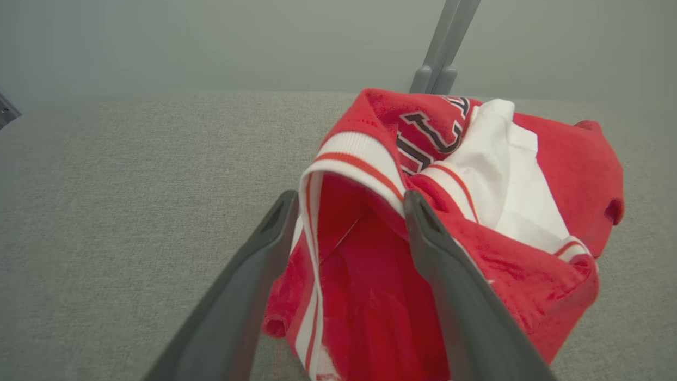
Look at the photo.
Of the point at (284,25) and the point at (151,315), the camera is farther from the point at (284,25).
Of the point at (267,26) and the point at (143,211), the camera is farther from the point at (267,26).
Of the point at (465,52) and the point at (582,361), the camera is farther from the point at (465,52).
The Euclidean distance from the point at (465,52) to the point at (284,25) measures 16.6 inches.
